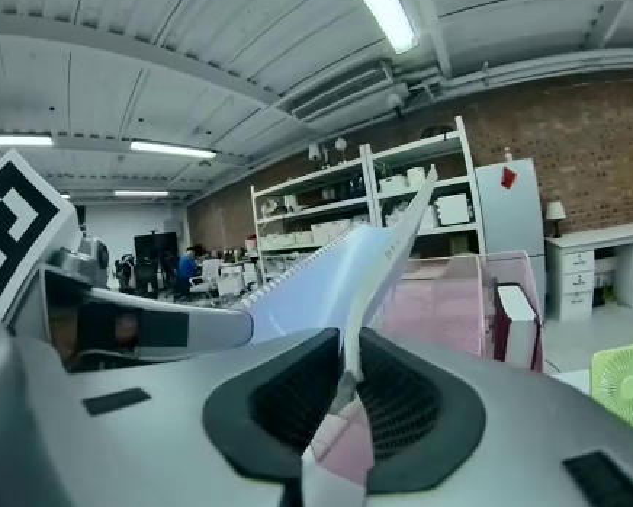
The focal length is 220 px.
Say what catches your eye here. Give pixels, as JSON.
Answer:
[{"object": "notebook", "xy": [320, 273]}]

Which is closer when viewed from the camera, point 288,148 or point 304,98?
point 304,98

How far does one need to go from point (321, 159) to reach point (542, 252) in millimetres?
2570

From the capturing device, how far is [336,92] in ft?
6.707

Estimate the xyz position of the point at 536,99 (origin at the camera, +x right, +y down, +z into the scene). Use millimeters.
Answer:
(2336, -1587, 1275)

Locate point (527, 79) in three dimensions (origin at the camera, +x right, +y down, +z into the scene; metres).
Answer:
(2.194, -1.777, 1.203)

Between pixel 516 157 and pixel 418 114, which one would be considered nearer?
pixel 516 157

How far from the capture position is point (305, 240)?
2.833 m

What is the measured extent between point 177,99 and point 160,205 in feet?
13.810

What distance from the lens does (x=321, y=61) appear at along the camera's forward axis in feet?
5.740

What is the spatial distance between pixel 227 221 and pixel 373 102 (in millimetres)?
4256

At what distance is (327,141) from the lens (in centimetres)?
307.3

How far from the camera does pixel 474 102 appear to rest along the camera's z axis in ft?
5.673

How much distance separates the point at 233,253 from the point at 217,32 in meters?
3.963

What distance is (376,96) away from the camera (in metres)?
1.993

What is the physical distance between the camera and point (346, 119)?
8.370 ft

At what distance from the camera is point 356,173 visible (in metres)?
2.558
